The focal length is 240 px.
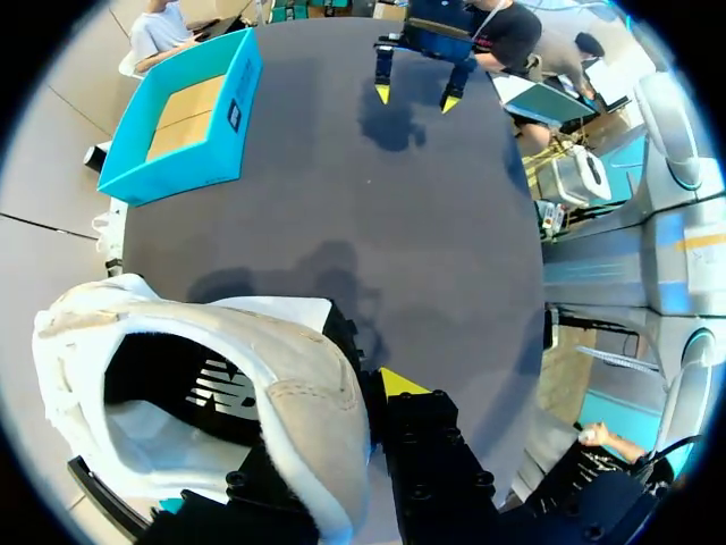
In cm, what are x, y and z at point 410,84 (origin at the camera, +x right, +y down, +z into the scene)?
(11.8, -46.6, 43.2)

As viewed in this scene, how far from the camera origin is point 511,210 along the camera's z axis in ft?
1.446

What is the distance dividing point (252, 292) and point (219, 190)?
21.1cm

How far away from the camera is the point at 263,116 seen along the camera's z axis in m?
0.394

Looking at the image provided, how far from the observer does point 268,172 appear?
392 mm

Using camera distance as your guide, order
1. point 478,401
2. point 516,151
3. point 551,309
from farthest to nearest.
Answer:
point 551,309, point 516,151, point 478,401

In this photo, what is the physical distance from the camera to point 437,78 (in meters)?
0.442

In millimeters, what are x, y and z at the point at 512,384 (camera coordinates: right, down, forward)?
(341, 240, 425)

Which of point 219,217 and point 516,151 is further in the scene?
point 516,151

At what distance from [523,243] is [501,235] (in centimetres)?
6.7

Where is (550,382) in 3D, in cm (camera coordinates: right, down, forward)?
(145.0, 79.6, 127.6)

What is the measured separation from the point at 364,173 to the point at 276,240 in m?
0.199

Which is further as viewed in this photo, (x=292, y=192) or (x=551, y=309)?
(x=551, y=309)

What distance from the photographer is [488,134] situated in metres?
0.446

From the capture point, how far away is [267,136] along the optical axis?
39.4cm

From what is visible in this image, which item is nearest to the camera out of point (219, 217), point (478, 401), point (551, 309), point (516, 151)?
point (219, 217)

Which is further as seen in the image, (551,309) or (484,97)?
(551,309)

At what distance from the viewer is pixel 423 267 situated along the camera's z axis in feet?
1.356

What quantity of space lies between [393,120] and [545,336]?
3.862 feet

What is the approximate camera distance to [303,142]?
0.401 meters

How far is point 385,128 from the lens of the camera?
0.419 metres

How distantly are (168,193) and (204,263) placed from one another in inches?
7.40

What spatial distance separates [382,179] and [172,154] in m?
0.365
